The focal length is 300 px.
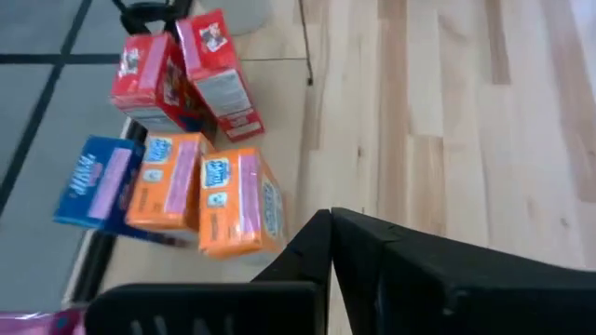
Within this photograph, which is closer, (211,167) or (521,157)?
(211,167)

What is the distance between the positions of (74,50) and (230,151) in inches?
79.80

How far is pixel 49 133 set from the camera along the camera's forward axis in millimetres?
1497

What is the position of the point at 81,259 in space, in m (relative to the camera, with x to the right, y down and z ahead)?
(-0.276, 0.112, 0.375)

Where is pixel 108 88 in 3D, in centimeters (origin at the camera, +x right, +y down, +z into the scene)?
(-100.9, -42.9, 156.7)

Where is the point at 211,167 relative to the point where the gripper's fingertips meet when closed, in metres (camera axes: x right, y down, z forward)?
(-0.076, -0.021, 0.114)

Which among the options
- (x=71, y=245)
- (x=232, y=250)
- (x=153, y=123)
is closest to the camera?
(x=232, y=250)

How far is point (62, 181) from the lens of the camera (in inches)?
54.72

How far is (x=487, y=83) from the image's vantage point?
40.1 centimetres

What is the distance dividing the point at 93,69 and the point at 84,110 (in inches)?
10.28

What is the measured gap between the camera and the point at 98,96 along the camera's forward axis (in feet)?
5.105

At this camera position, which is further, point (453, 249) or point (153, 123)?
point (153, 123)

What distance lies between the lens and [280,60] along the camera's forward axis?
43.8 centimetres

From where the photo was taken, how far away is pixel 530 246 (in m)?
0.324

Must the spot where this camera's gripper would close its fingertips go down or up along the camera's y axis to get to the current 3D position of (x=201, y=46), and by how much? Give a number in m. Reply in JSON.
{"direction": "up", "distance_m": 0.128}

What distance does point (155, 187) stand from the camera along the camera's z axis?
0.221 m

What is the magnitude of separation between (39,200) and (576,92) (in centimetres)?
185.0

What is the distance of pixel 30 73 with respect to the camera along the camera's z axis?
65.20 inches

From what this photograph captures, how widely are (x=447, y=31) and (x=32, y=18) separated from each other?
2419mm

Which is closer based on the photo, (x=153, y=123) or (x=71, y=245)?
(x=153, y=123)

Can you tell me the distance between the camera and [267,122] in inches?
15.39

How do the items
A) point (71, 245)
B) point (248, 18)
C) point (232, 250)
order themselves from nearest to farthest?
point (232, 250)
point (248, 18)
point (71, 245)

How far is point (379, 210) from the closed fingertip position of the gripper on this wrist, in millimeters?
264

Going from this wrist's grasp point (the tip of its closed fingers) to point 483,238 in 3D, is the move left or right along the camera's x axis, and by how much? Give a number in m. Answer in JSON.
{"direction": "right", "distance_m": 0.194}

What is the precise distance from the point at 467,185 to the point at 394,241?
0.336 meters

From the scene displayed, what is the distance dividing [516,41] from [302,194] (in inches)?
14.63

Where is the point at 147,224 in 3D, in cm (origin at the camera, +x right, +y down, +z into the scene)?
(-11.1, 3.9, 21.8)
